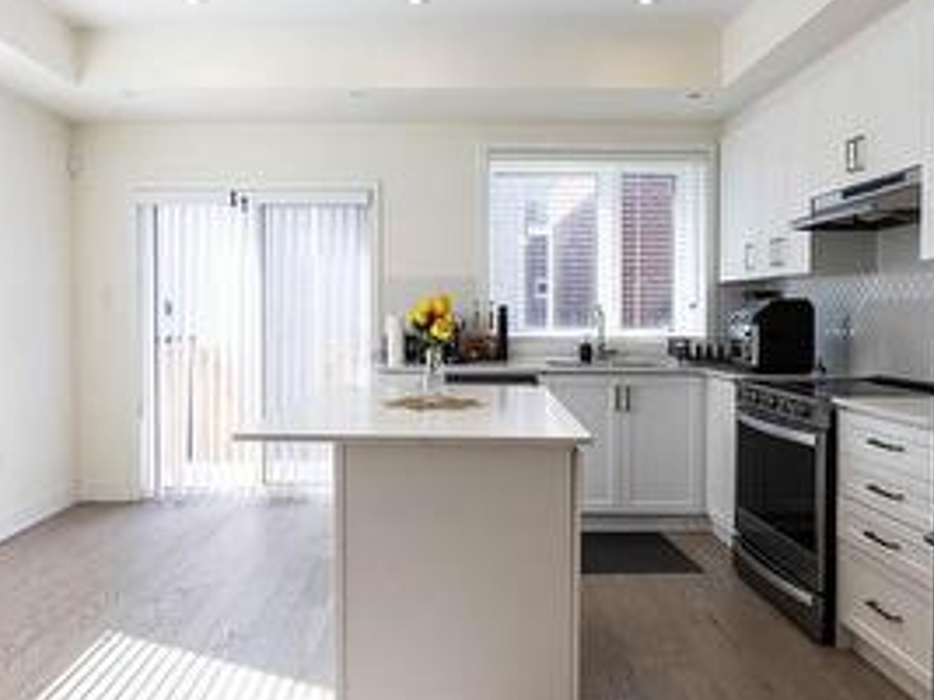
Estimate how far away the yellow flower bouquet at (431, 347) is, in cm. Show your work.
Edges: (423, 297), (437, 390)
Real size: about 33.3 cm
Size in pixels = sqrt((437 - 423)^2 + (390 - 297)^2) = 94 px
Focal length: about 800 px
Distance from the camera = focal length * real size / size in pixels = 800 * 33.3 / 94 = 283.4 cm
